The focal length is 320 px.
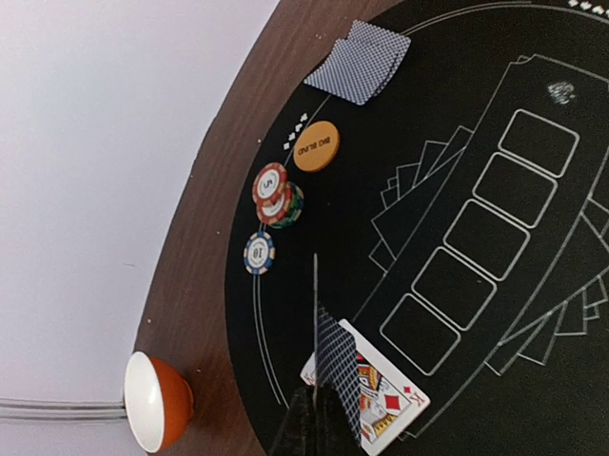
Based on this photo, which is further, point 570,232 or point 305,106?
point 305,106

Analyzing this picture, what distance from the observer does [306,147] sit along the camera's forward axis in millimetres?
277

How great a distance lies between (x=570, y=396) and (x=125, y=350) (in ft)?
1.907

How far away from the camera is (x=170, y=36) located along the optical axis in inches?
13.58

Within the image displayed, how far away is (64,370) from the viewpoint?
15.42 inches

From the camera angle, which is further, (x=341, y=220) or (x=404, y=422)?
(x=341, y=220)

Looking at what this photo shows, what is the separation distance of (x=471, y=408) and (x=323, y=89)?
288 millimetres

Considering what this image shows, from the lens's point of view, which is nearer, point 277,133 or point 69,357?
point 277,133

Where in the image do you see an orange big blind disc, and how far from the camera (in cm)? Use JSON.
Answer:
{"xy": [316, 146], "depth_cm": 26.9}

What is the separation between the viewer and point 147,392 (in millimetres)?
335

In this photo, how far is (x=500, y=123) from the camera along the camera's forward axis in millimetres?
175

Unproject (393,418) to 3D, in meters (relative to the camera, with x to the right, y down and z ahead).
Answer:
(0.051, 0.115, 0.177)

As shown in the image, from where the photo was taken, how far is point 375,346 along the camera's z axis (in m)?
0.200

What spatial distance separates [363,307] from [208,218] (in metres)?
0.233

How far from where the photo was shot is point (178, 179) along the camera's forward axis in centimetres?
43.1

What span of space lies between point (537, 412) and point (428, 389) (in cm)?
6.8

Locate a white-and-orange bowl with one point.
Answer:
(153, 400)

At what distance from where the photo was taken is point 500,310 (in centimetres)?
15.6

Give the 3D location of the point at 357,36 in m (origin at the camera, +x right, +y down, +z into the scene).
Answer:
(0.042, -0.195, 0.267)
